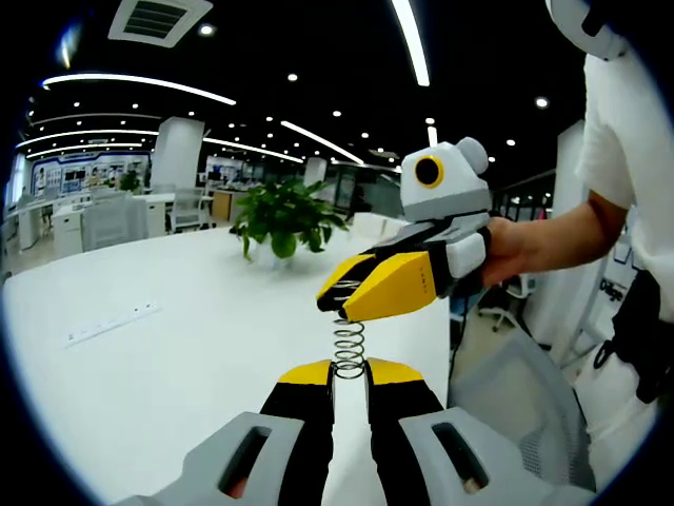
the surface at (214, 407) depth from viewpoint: 21.3 cm.
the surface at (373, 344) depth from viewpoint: 43.8 cm.
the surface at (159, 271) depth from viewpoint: 50.7 cm.
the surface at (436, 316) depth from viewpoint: 58.7 cm.
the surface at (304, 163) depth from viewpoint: 586.6 cm.
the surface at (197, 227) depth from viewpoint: 255.2 cm.
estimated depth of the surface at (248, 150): 557.4 cm.
